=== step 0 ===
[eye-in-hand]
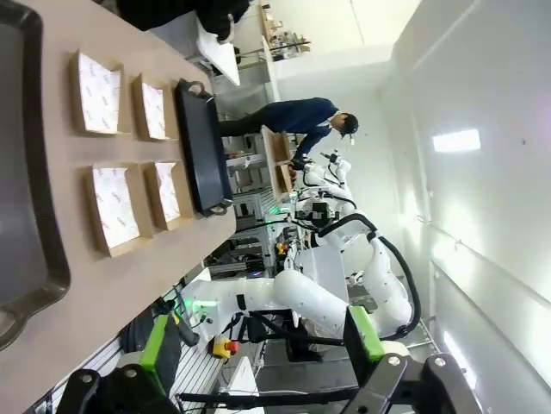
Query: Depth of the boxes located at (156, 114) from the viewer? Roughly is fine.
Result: 66 centimeters
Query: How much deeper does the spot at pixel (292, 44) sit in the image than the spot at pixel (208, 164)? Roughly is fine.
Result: 297 centimeters
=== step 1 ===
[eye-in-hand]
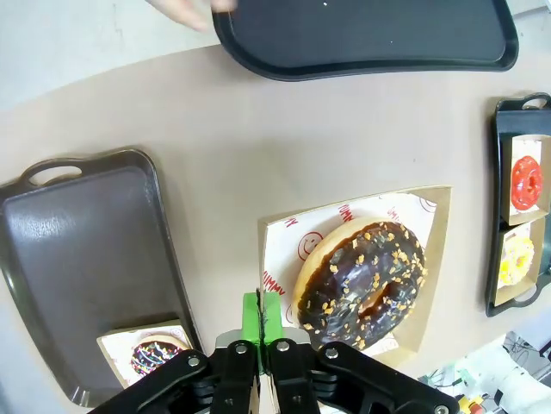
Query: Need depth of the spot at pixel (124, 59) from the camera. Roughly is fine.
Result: 32 centimeters
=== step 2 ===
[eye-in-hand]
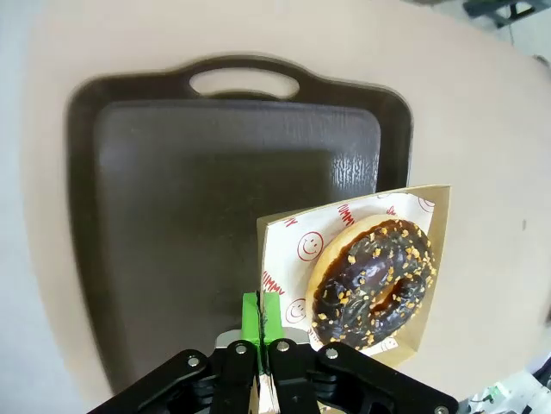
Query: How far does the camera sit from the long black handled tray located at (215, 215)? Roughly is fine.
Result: 26 centimeters
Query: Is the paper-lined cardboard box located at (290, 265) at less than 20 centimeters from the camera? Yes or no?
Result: yes
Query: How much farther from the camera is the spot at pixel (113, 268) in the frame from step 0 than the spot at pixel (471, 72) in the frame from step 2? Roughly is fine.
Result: 18 centimeters
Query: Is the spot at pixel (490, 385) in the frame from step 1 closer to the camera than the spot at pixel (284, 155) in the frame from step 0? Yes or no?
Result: yes
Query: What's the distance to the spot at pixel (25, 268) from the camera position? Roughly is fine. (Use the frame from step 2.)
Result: 24 centimeters
